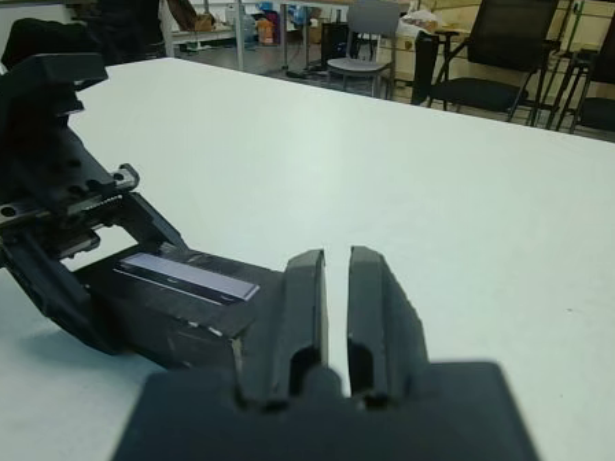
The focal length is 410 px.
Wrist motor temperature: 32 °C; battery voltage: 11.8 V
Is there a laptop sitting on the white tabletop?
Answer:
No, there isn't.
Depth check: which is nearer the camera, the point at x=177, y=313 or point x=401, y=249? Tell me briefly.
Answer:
The point at x=177, y=313, by the look of it.
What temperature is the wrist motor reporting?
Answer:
The wrist motor is reporting 32 °C.
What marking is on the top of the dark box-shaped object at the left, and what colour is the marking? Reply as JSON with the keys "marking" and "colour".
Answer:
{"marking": "stripe", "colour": "light grey"}
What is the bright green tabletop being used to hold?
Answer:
The tabletop is white, not bright green, and it has a dark, box-shaped object on it.
